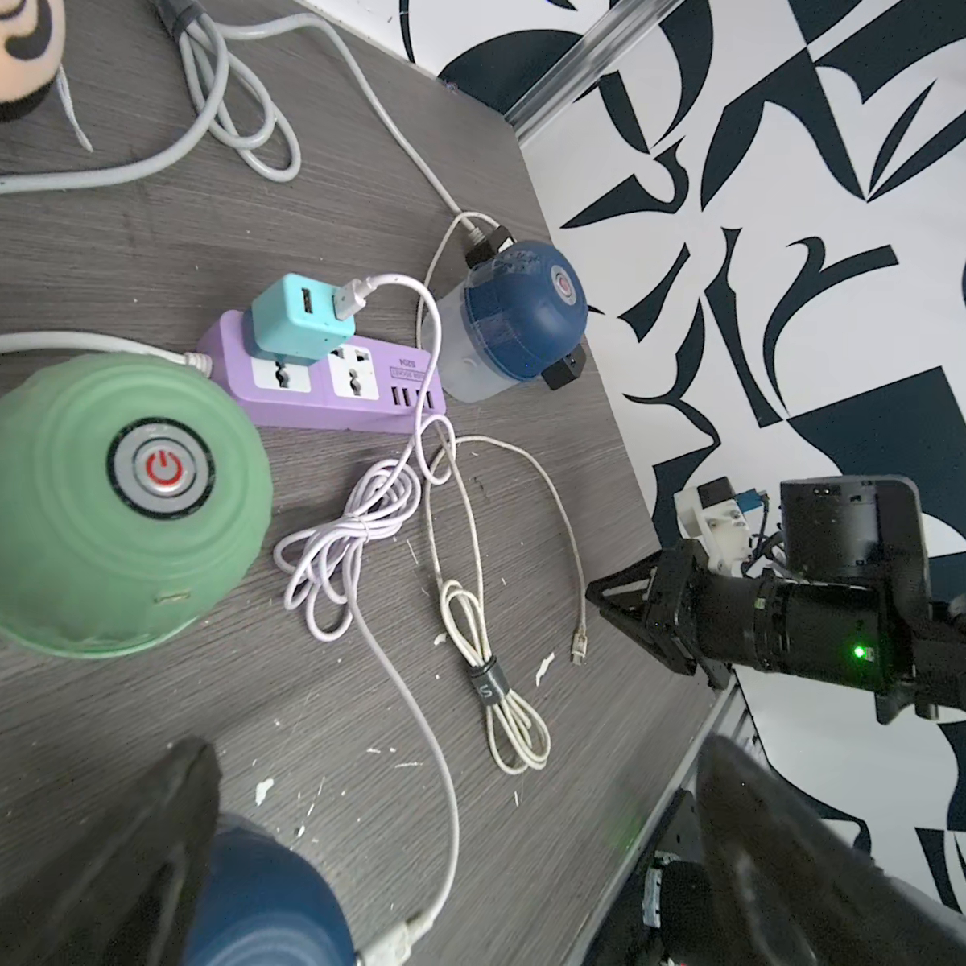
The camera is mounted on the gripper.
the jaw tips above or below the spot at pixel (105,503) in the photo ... Below.
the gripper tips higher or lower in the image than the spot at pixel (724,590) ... Lower.
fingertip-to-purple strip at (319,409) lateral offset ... 7 cm left.
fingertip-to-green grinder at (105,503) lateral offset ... 9 cm left.
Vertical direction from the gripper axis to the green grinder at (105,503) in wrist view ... Up.
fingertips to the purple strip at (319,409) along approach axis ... 23 cm.
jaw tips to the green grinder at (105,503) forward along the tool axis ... 6 cm.
